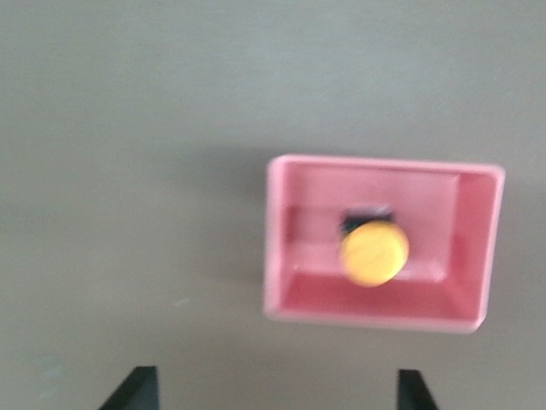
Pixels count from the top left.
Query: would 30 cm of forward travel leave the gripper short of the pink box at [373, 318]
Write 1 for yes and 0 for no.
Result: 0
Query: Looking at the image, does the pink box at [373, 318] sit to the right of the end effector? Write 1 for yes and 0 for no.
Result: 1
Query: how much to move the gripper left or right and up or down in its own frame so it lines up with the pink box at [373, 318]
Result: 5.5 cm right, 2.5 cm down
